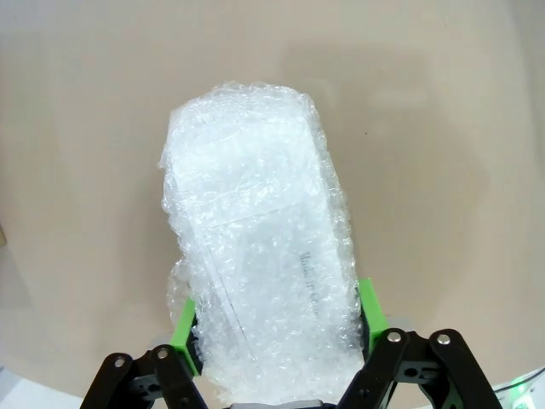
I'm checking: the spot at x=247, y=119 further than 0.06 meters from the camera? (Y/N)
Answer: Y
the spot at x=21, y=221 or the spot at x=286, y=239 nearer to camera
Answer: the spot at x=286, y=239
From where this photo was taken, how far away is the spot at x=98, y=348? (Unit: meters)
Answer: 0.26 meters
The spot at x=473, y=282 vs the spot at x=65, y=343: is the first one farther from the camera? (Y/N)
Answer: N
Q: distance between the spot at x=473, y=282 and the spot at x=286, y=239? (Unit: meters)
Answer: 0.16 meters
